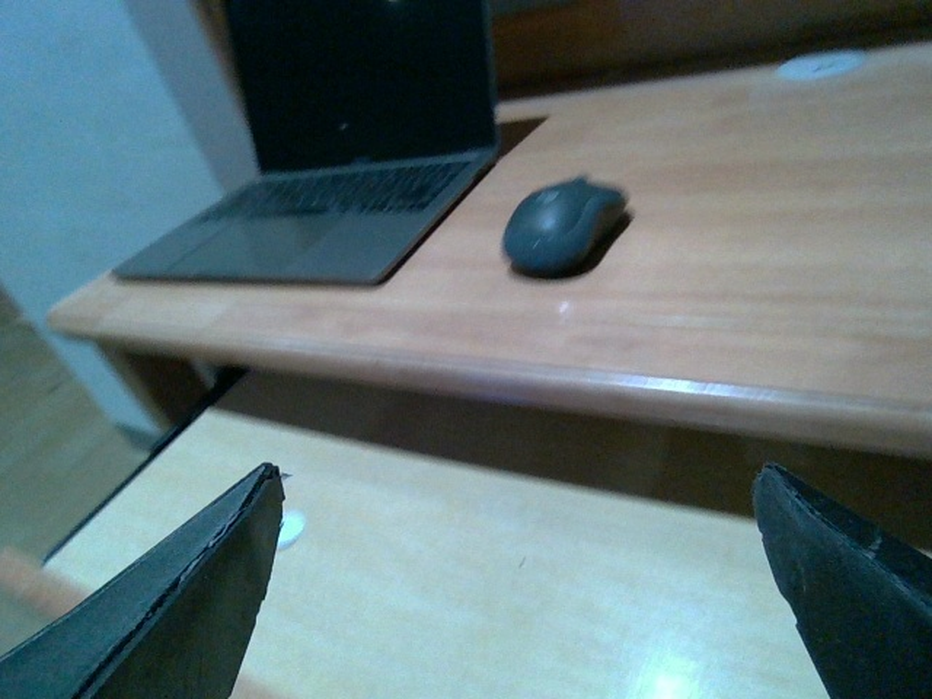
whats the distance to the mouse from the gripper fingers
No need to be exact.
Answer:
23 cm
How far sideways must you move the gripper to be aligned with the laptop? No need to be exact.
Answer:
11 cm to the left
How far does the arm still need to advance before the fingertips are even with the laptop? No need to be exact.
Answer:
36 cm
